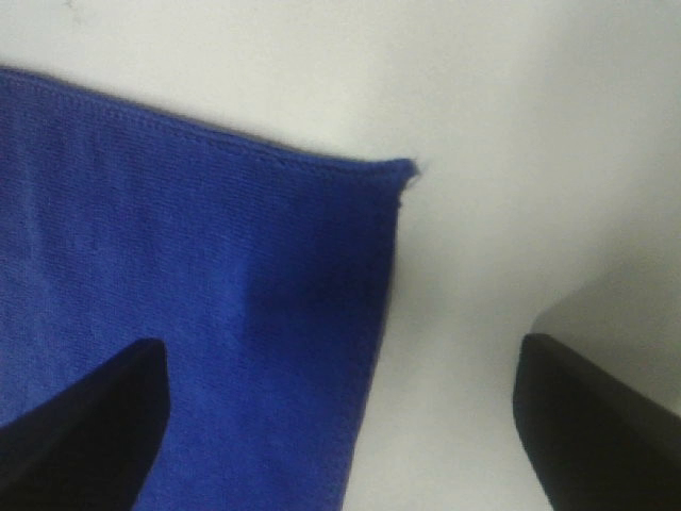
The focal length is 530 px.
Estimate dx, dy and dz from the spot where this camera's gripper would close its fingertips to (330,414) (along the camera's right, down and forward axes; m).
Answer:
(-0.003, 0.016, 0.021)

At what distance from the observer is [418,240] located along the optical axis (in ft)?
0.412

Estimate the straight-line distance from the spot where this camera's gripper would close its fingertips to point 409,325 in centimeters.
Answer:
2.2

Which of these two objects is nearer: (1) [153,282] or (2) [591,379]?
(2) [591,379]

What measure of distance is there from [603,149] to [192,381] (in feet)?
0.398

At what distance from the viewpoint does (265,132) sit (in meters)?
0.133

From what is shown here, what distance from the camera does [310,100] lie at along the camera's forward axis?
5.02 inches

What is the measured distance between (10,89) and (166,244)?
0.068 m

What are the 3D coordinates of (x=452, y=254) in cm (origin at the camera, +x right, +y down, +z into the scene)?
(2.6, 0.4, 12.3)

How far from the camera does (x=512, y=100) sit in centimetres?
11.3

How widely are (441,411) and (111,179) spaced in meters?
0.109

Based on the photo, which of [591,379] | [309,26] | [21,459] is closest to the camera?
[21,459]

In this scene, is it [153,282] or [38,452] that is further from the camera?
[153,282]

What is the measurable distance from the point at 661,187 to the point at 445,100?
0.152 ft

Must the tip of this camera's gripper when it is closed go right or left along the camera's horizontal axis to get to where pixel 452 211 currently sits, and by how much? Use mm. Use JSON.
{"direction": "right", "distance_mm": 25}

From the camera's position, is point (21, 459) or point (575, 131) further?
point (575, 131)

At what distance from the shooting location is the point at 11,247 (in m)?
0.167

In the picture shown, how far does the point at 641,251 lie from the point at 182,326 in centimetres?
11.6

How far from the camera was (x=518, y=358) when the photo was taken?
4.79 inches

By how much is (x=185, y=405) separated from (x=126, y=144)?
76 millimetres

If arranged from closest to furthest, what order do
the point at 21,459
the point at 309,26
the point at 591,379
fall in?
the point at 21,459, the point at 591,379, the point at 309,26

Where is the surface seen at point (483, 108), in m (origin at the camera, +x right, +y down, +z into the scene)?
(0.031, -0.028, 0.115)

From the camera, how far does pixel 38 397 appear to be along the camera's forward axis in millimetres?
178

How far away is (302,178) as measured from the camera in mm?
130

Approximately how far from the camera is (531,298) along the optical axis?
11.9 cm

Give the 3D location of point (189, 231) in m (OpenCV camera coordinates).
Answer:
(-0.041, -0.001, 0.144)

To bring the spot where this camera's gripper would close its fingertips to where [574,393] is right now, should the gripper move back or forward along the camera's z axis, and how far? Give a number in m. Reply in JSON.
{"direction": "back", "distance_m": 0.025}
